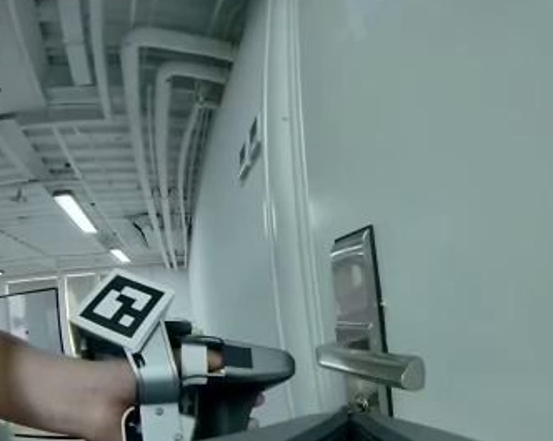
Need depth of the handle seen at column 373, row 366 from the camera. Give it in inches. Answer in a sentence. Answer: The handle seen at column 373, row 366 is at a depth of 5.6 in.
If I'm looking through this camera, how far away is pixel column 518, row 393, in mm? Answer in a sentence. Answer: The distance from the camera to pixel column 518, row 393 is 84 mm.
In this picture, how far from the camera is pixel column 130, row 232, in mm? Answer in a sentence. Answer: Measured from the camera, pixel column 130, row 232 is 3294 mm away.
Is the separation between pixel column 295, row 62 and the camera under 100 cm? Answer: yes
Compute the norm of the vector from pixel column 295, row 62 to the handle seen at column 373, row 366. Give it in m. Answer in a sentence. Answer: Between pixel column 295, row 62 and the handle seen at column 373, row 366, the distance is 0.510 m.
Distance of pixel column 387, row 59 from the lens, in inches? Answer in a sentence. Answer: Pixel column 387, row 59 appears at a camera distance of 9.6 in.
